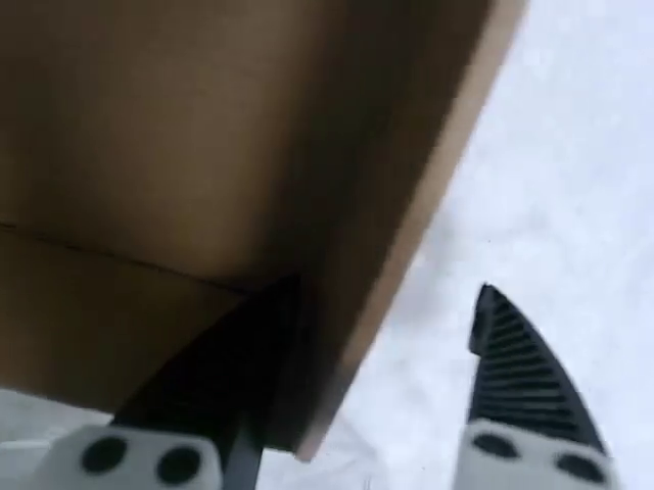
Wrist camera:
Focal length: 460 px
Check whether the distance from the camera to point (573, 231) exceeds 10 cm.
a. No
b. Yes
b
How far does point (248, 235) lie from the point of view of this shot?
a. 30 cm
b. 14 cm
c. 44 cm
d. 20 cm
b
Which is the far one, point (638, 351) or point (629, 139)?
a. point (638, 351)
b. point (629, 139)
a
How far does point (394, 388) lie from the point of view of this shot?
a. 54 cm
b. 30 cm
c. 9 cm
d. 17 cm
d
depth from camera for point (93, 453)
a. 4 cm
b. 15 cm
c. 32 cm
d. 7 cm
d
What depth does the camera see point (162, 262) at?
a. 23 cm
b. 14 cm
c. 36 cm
b
